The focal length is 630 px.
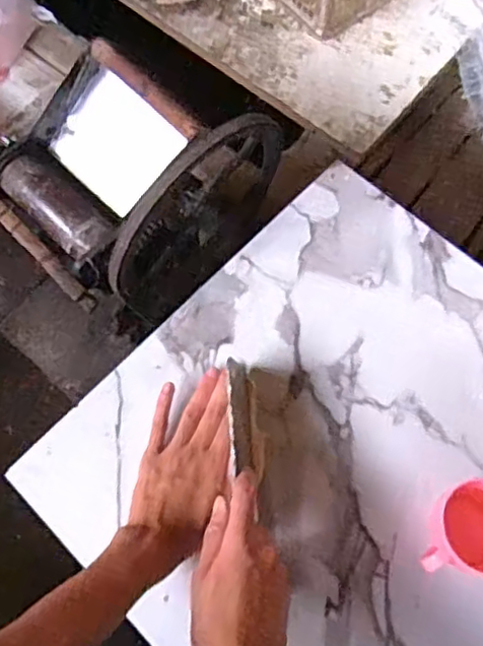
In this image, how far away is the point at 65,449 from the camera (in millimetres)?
633

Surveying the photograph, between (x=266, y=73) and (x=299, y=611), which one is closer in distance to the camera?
(x=299, y=611)

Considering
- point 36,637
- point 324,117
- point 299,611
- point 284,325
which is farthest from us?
point 324,117

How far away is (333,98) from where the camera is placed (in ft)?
3.42

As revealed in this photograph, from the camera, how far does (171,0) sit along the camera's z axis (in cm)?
110.7

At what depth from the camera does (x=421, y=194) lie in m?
1.20

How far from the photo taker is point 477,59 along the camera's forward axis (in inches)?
43.90

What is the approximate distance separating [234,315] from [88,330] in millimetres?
301

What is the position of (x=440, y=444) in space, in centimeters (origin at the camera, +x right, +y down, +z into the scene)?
(19.7, 11.8, 63.3)

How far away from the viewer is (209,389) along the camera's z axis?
636 millimetres

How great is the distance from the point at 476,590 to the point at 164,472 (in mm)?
299

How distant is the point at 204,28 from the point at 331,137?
1.031 ft

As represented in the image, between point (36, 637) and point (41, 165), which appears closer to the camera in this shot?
point (36, 637)

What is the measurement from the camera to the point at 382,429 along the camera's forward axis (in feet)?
2.09

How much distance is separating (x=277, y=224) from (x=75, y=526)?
0.37 m

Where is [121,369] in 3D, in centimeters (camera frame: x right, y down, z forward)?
(-12.2, 4.5, 65.7)

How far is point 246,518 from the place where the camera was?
0.51 metres

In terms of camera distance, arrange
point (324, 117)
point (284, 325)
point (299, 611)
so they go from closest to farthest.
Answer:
1. point (299, 611)
2. point (284, 325)
3. point (324, 117)

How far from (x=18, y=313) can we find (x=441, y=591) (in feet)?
2.14

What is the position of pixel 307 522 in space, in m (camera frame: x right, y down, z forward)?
(0.061, 0.180, 0.601)

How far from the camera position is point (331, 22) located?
42.25 inches

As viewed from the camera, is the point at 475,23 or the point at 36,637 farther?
the point at 475,23

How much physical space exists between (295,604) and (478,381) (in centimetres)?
27.9
